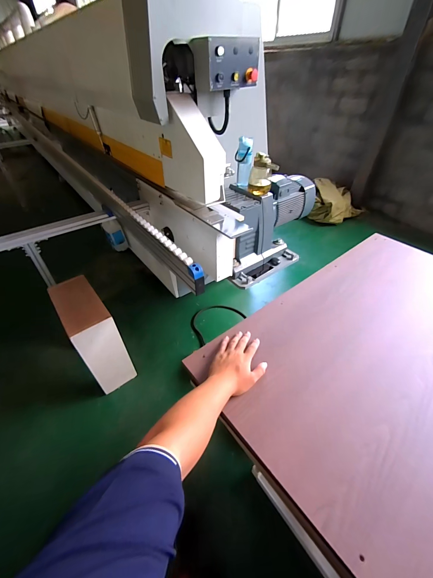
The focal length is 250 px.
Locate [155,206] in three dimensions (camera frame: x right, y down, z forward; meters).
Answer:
(-0.370, -0.499, 1.546)

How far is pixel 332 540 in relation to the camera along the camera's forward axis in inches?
14.80

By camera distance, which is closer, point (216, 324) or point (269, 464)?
point (269, 464)

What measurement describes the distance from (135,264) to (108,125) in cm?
107.9

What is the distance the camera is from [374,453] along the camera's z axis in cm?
46.0

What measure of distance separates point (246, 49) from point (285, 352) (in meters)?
1.130

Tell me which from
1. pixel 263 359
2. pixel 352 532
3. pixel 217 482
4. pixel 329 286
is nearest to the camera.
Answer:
pixel 352 532

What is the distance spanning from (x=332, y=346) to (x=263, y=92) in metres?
1.389

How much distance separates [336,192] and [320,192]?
15.7 centimetres

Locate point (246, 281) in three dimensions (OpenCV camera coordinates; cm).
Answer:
(15.8, -4.0, 134.1)

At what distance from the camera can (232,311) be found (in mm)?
2014

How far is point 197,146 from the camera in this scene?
0.996 meters

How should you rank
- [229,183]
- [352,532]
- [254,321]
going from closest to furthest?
[352,532] < [254,321] < [229,183]

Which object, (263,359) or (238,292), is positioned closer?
(263,359)

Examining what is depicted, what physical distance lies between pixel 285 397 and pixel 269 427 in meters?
0.074

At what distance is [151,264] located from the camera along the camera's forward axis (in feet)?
6.834

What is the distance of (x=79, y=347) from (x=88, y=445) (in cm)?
75.8

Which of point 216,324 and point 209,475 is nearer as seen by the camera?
point 209,475

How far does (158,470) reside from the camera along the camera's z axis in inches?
9.77

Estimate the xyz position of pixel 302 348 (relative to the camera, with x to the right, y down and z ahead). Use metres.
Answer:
(0.214, 0.148, 0.635)

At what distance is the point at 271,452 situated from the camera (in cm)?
46.7

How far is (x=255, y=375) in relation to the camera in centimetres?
54.8

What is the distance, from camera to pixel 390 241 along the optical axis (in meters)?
0.933
